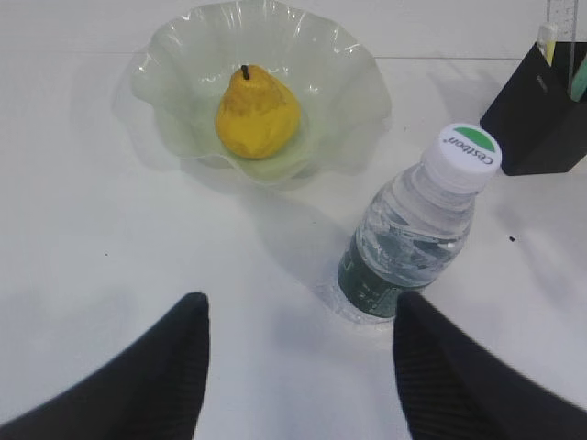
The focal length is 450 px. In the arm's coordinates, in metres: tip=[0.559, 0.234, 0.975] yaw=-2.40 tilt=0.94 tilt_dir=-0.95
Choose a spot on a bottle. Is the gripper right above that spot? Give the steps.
Bottle: pixel (413, 231)
Where the gripper would land: (242, 429)
Error right in the picture ~ 0.076 m
Error up in the picture ~ 0.084 m
Picture right, in the arm's axes = (cos(yaw), sin(yaw)) = (cos(-2.40), sin(-2.40)) = (-0.737, -0.675)
Picture up, in the arm's axes = (-sin(yaw), cos(yaw)) = (0.675, -0.737)
Move = error right * picture right + error up * picture up = 0.076 * (-0.737, -0.675) + 0.084 * (0.675, -0.737) = (0.001, -0.113) m
New position = tip + move = (0.559, 0.234) + (0.001, -0.113) = (0.560, 0.121) m
Length of the move = sqrt(0.001**2 + (-0.113)**2) = 0.113 m
Lined up (within 0.02 m)? 0.113 >= 0.02, so no
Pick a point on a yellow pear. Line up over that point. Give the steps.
Yellow pear: pixel (260, 112)
Where the gripper would land: (242, 429)
Error right in the picture ~ -0.007 m, ignoring height (the point only appears right of the landing spot because of the viewpoint)
Error up in the picture ~ 0.219 m
Picture right, in the arm's axes = (cos(yaw), sin(yaw)) = (cos(-2.40), sin(-2.40)) = (-0.737, -0.675)
Picture up, in the arm's axes = (-sin(yaw), cos(yaw)) = (0.675, -0.737)
Move = error right * picture right + error up * picture up = -0.007 * (-0.737, -0.675) + 0.219 * (0.675, -0.737) = (0.153, -0.157) m
New position = tip + move = (0.559, 0.234) + (0.153, -0.157) = (0.712, 0.077) m
Length of the move = sqrt(0.153**2 + (-0.157)**2) = 0.219 m
Lined up already (within 0.02 m)? 0.219 >= 0.02, so no
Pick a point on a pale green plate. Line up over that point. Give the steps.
Pale green plate: pixel (193, 57)
Where the gripper would land: (242, 429)
Error right in the picture ~ -0.070 m
Error up in the picture ~ 0.310 m
Picture right, in the arm's axes = (cos(yaw), sin(yaw)) = (cos(-2.40), sin(-2.40)) = (-0.737, -0.675)
Picture up, in the arm's axes = (-sin(yaw), cos(yaw)) = (0.675, -0.737)
Move = error right * picture right + error up * picture up = -0.070 * (-0.737, -0.675) + 0.310 * (0.675, -0.737) = (0.261, -0.181) m
New position = tip + move = (0.559, 0.234) + (0.261, -0.181) = (0.820, 0.053) m
Length of the move = sqrt(0.261**2 + (-0.181)**2) = 0.318 m
Lined up already (within 0.02 m)? 0.318 >= 0.02, so no
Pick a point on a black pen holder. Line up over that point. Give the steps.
Black pen holder: pixel (537, 124)
Where the gripper would land: (242, 429)
Error right in the picture ~ 0.234 m
Error up in the picture ~ 0.240 m
Picture right, in the arm's axes = (cos(yaw), sin(yaw)) = (cos(-2.40), sin(-2.40)) = (-0.737, -0.675)
Picture up, in the arm's axes = (-sin(yaw), cos(yaw)) = (0.675, -0.737)
Move = error right * picture right + error up * picture up = 0.234 * (-0.737, -0.675) + 0.240 * (0.675, -0.737) = (-0.010, -0.335) m
New position = tip + move = (0.559, 0.234) + (-0.010, -0.335) = (0.549, -0.101) m
Length of the move = sqrt((-0.010)**2 + (-0.335)**2) = 0.335 m
Lined up already (within 0.02 m)? 0.335 >= 0.02, so no
